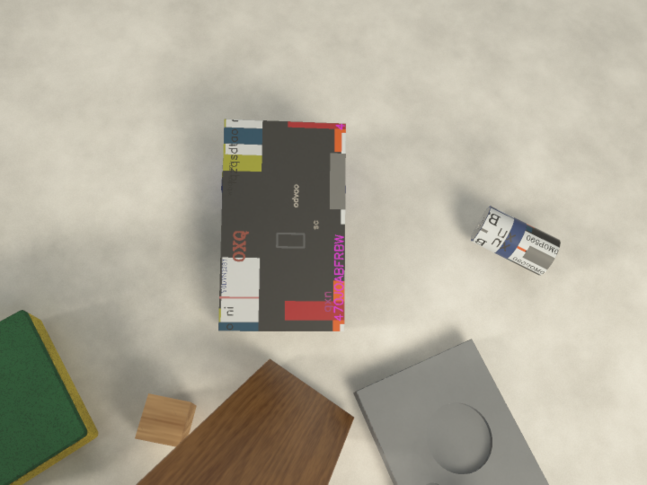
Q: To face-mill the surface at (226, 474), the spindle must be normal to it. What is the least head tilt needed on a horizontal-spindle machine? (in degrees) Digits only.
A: 32
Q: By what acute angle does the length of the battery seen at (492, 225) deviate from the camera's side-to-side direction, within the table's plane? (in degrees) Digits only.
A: 28
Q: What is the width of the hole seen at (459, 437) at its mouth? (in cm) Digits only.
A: 4.8
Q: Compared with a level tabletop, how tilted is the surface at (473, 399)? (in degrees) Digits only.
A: 0
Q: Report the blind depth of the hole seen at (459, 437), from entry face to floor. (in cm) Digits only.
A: 0.4
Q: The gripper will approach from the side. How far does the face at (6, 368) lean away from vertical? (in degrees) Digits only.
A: 90
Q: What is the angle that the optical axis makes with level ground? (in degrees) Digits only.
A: 68
